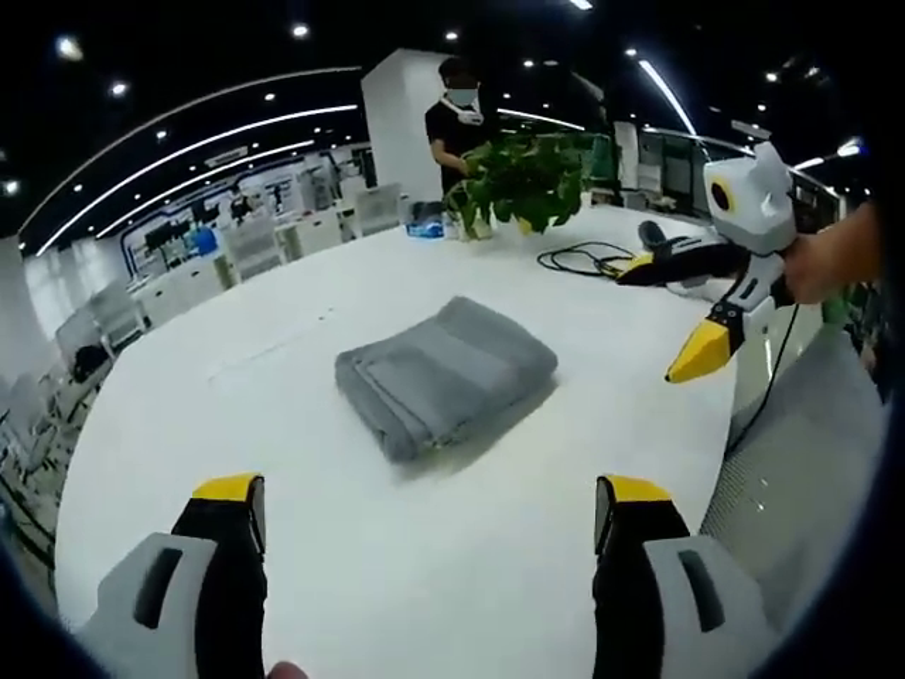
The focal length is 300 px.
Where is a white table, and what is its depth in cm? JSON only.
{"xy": [284, 538], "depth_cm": 18.7}
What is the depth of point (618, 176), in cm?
139.2
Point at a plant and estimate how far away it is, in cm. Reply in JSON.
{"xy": [521, 177], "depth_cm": 60.2}
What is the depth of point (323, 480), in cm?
24.0
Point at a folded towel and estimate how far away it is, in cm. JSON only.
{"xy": [443, 372], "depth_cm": 29.9}
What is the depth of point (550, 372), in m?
0.310
